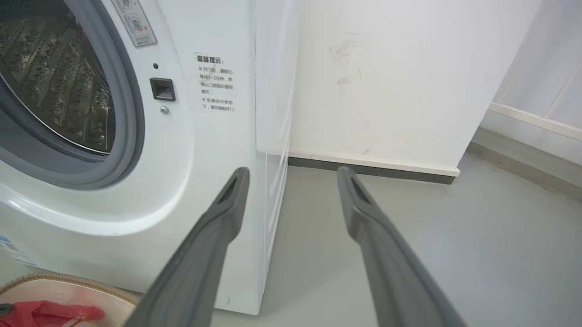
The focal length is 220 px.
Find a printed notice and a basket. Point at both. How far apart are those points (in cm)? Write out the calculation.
Printed notice: pixel (215, 74), depth ≈ 19.4 cm
Basket: pixel (61, 289), depth ≈ 38.4 cm
Difference across the image ≈ 47.2 cm
Depth difference = 38.4 − 19.4 = 19.0 cm
Straight-line distance = √(difference across the image² + depth difference²) = √(47.2² + 19.0²) = 50.9 cm
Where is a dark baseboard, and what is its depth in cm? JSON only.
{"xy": [296, 161], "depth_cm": 97.8}
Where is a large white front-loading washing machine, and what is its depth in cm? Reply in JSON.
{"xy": [146, 83], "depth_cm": 22.8}
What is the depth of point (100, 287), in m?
0.37
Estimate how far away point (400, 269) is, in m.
0.06
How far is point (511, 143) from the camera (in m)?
1.16
